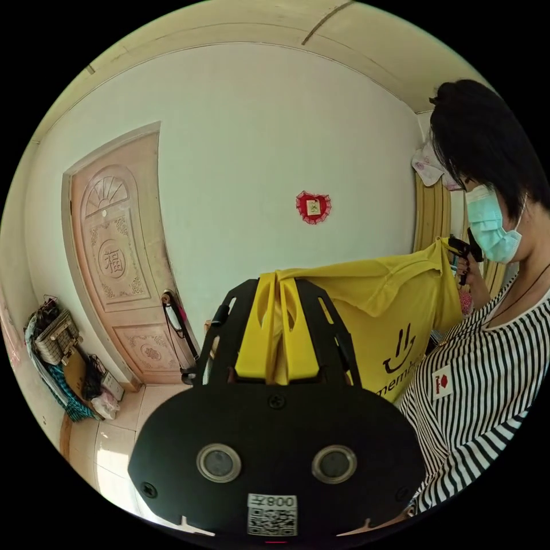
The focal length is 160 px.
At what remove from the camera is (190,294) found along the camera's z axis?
1.138 m

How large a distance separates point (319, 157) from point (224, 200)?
75.2cm

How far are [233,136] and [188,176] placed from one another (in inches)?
15.84

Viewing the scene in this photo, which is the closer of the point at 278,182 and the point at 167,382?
the point at 278,182

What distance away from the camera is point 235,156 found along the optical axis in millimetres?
857

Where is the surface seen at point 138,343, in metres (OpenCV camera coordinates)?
(-1.429, 0.665, 1.224)

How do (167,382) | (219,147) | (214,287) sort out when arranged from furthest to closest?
1. (167,382)
2. (214,287)
3. (219,147)

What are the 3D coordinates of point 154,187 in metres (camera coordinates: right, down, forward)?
(-0.847, -0.633, 0.815)

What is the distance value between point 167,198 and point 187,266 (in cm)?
49.9

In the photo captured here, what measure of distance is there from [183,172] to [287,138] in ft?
2.446

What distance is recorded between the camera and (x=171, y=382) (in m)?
1.458

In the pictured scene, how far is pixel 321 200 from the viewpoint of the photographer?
1090 mm

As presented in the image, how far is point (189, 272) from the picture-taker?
1078 millimetres

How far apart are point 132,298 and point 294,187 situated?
160.5cm

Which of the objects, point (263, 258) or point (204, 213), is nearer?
point (204, 213)

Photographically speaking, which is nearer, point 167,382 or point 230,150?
point 230,150

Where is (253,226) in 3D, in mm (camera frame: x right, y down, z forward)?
(-158, -363, 1061)

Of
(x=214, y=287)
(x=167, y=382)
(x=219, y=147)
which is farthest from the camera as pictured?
(x=167, y=382)

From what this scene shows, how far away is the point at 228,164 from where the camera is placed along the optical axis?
2.851 feet

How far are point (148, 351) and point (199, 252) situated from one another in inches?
49.63

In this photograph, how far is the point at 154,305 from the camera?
1.127 meters

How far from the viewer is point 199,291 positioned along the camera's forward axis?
3.759 feet

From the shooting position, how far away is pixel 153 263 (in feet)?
3.317
